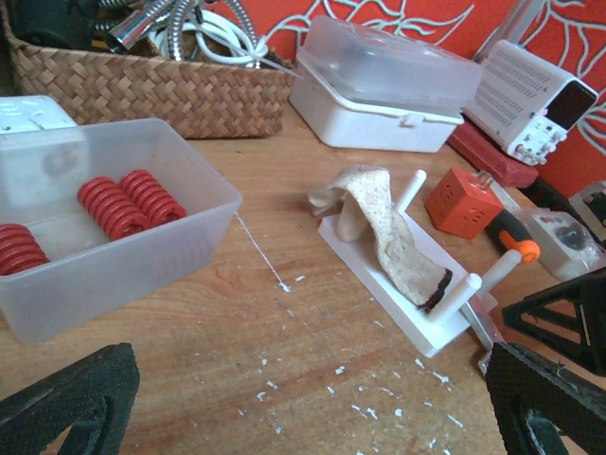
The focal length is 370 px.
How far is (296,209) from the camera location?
15.31 inches

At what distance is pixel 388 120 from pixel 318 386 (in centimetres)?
39.0

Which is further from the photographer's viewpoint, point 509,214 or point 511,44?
point 511,44

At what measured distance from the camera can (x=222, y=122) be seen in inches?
15.80

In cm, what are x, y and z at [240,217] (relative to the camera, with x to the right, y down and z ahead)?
(-6.4, -1.4, 34.8)

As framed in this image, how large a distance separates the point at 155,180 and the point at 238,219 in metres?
0.079

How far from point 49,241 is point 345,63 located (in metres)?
0.378

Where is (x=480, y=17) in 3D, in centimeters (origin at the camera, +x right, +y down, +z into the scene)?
(33.0, -41.3, 70.3)

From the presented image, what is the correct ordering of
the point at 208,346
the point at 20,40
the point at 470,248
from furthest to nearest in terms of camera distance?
the point at 470,248 → the point at 20,40 → the point at 208,346

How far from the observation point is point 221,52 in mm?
416

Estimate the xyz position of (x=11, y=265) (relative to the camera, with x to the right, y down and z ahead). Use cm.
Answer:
(-16.7, 1.9, 20.4)

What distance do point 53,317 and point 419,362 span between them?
257 millimetres

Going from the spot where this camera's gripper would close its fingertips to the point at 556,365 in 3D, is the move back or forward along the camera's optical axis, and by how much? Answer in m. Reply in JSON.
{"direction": "back", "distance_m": 0.021}

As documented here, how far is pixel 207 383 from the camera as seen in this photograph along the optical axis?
22.7 centimetres

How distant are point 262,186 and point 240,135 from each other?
0.250 ft

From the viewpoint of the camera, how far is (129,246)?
199 mm

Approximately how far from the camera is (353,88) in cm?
46.4

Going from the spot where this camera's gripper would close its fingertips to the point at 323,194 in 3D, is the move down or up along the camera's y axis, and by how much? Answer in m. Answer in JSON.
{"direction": "up", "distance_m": 0.067}

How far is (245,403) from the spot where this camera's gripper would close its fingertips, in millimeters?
154

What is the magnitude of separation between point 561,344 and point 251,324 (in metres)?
0.228

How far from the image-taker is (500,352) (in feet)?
0.293

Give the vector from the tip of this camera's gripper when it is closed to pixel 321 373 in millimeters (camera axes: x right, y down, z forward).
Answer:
(8, 66, 165)

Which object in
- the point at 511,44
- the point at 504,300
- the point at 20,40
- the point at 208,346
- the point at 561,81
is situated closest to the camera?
the point at 208,346

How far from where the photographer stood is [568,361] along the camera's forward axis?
339mm

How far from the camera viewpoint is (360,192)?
11.99 inches

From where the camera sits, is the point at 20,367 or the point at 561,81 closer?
the point at 20,367

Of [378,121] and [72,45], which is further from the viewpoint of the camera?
[378,121]
